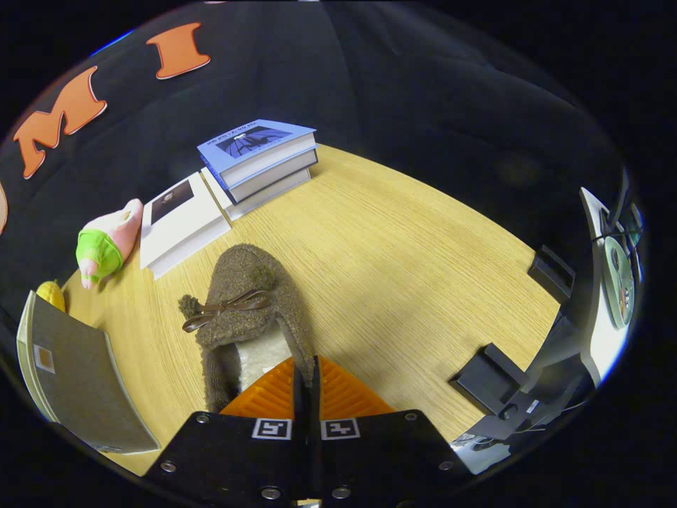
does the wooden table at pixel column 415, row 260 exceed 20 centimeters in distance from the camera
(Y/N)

Y

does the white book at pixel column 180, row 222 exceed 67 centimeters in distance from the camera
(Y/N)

N

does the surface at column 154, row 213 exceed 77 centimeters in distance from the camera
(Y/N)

N

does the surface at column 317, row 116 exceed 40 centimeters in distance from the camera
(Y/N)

Y

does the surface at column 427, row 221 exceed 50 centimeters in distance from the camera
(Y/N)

N

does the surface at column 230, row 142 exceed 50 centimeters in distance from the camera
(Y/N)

N

